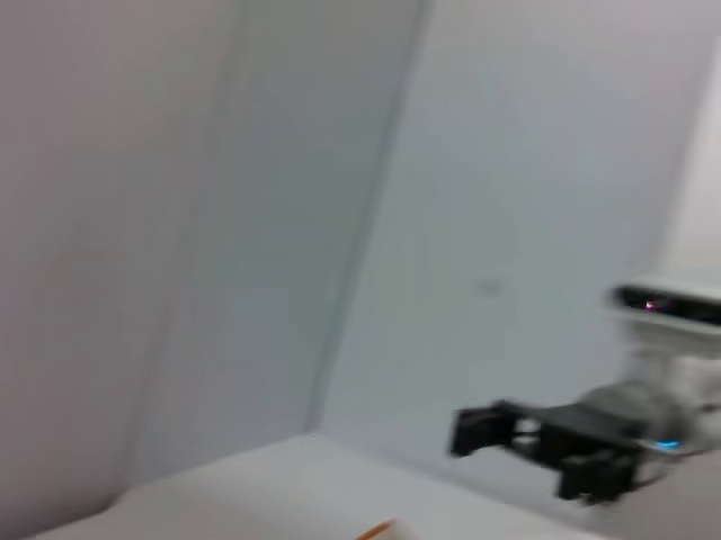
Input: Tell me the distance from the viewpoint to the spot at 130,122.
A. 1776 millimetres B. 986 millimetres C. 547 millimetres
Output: C.
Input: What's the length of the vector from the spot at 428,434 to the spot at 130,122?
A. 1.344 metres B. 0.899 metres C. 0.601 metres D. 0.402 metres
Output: C.
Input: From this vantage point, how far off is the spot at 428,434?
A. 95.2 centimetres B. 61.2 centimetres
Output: A.
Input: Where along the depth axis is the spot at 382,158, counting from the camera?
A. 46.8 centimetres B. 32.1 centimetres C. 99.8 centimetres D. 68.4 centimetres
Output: C.
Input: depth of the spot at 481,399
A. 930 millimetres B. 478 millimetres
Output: A.
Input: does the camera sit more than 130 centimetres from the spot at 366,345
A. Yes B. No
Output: B.
